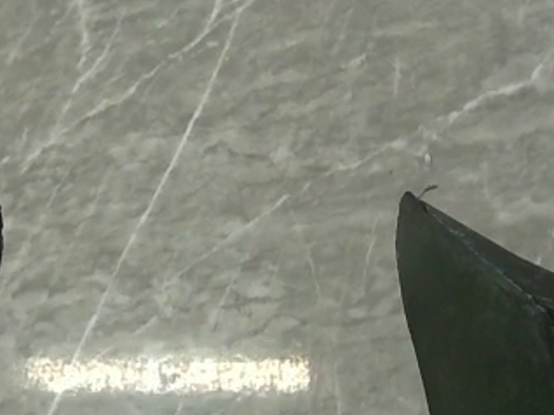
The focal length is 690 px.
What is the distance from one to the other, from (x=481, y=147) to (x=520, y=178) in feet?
0.090

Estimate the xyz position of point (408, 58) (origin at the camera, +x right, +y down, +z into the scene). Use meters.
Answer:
(0.082, -0.094, 0.428)

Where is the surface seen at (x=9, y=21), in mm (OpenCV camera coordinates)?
(-225, -155, 544)

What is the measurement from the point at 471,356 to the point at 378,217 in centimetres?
28.7

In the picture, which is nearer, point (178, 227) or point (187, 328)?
point (187, 328)

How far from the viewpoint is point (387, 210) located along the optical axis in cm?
39.5

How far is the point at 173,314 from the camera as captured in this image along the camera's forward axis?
406 millimetres

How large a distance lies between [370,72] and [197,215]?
5.55 inches

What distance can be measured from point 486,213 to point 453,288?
0.277 metres

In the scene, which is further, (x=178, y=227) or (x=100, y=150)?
(x=100, y=150)

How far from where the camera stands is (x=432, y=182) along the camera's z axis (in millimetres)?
394

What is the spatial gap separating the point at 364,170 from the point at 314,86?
0.069m

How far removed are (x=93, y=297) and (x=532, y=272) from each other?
0.356 metres

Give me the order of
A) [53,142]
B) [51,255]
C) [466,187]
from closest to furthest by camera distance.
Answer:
[466,187]
[51,255]
[53,142]

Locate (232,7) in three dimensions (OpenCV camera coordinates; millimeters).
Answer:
(-32, -145, 482)

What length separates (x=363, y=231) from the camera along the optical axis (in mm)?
394

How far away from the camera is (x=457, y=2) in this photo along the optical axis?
0.434 m

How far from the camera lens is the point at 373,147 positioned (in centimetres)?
41.2

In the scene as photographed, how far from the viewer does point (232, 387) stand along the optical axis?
0.381 metres

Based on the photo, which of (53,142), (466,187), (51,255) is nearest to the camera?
(466,187)

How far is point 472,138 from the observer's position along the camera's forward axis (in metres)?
0.397

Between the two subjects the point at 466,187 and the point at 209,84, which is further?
the point at 209,84

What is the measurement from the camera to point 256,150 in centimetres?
43.2
